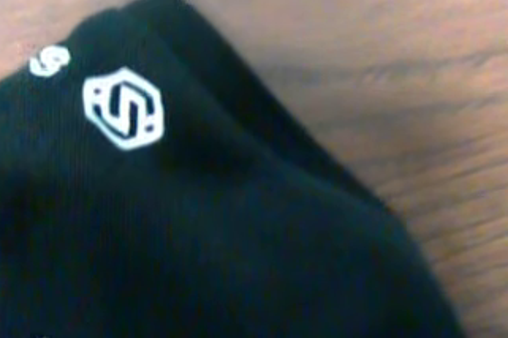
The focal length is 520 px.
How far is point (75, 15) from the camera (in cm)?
14.1
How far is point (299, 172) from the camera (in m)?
0.129
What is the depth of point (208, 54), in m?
0.137
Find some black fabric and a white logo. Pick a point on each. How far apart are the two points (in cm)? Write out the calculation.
Black fabric: pixel (212, 272), depth: about 12.1 cm
White logo: pixel (122, 98), depth: about 12.9 cm
Difference across the image: about 4.9 cm
Depth difference = 12.9 - 12.1 = 0.8 cm
Total distance = sqrt(difference across the image^2 + depth difference^2) = sqrt(4.9^2 + 0.8^2) = 5.0 cm
